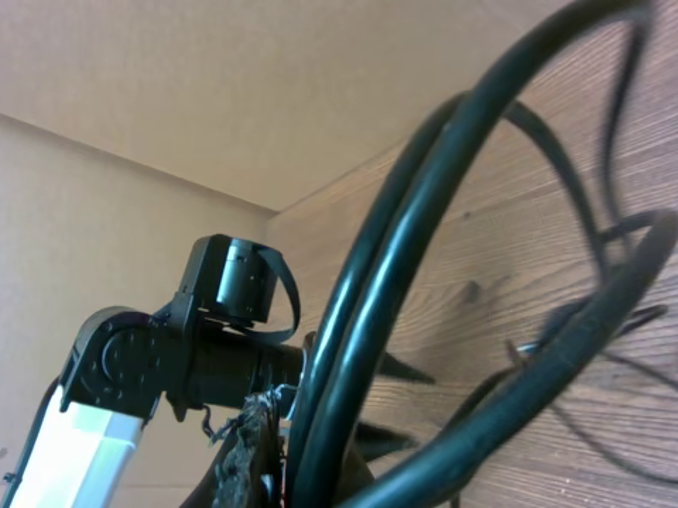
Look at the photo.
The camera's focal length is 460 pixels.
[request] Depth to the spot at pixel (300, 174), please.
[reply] 892 mm
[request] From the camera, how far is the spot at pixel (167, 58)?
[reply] 605 mm
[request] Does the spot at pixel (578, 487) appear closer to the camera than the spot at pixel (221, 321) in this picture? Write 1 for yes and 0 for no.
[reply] 0
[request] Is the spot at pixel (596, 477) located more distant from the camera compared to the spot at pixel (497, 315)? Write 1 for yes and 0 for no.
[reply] 0
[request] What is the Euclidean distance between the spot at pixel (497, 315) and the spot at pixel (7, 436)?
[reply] 817 mm
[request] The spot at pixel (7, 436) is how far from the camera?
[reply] 743 mm
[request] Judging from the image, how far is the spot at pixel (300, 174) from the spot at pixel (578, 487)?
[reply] 660 mm
